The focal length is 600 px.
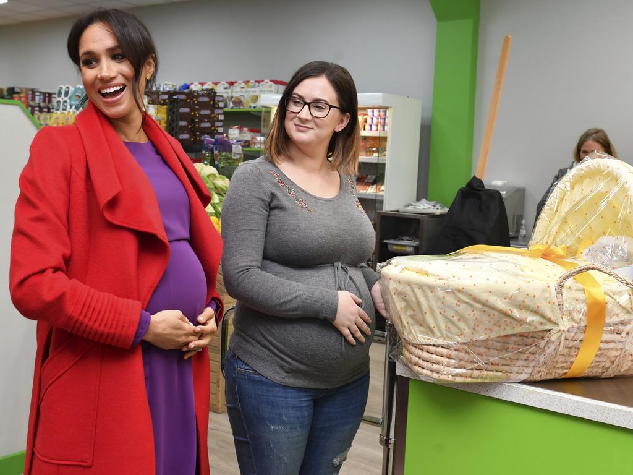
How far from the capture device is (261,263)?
1482mm

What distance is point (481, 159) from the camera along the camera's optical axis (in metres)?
1.90

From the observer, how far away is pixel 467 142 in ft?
19.4

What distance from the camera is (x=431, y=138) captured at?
6098 millimetres

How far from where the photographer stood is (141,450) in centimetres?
124

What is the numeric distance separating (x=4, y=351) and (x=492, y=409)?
2120 mm

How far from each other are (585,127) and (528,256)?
14.9 ft

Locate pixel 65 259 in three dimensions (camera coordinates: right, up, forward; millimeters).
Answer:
(-490, -43, 1173)

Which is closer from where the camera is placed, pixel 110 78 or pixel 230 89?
pixel 110 78

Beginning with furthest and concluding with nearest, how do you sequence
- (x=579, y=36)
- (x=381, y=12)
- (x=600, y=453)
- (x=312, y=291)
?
(x=381, y=12), (x=579, y=36), (x=312, y=291), (x=600, y=453)

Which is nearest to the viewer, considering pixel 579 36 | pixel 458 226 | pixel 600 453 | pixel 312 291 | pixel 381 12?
pixel 600 453

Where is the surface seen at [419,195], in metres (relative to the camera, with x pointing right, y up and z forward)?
(1.09, 0.44, 6.39)

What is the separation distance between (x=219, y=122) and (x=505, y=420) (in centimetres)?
376

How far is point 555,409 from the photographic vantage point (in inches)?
47.4

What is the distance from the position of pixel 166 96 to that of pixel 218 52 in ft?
12.2

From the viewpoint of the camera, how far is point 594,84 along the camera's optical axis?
208 inches

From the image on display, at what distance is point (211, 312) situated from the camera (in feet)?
4.63

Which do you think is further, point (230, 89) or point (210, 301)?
point (230, 89)

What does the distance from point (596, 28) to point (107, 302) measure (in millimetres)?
5317

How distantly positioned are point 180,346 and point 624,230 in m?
1.13

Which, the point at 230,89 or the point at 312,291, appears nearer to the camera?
the point at 312,291

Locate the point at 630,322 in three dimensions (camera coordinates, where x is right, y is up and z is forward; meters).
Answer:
(0.64, -0.17, 1.22)

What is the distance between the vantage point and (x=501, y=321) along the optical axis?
3.75ft
